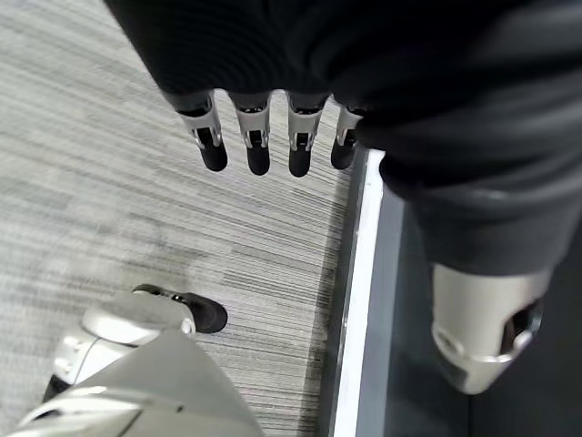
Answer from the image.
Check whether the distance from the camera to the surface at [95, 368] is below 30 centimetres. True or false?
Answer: True.
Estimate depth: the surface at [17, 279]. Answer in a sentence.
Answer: I'd estimate 47.1 centimetres.
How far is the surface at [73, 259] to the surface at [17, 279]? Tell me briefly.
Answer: Around 8.3 centimetres, point to point.
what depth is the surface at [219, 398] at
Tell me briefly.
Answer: Estimated at 13.1 centimetres.
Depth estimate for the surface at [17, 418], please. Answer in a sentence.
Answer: Its depth is about 44.1 centimetres.
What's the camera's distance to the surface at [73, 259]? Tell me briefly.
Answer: Estimated at 50.5 centimetres.
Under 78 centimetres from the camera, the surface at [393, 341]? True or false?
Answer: True.
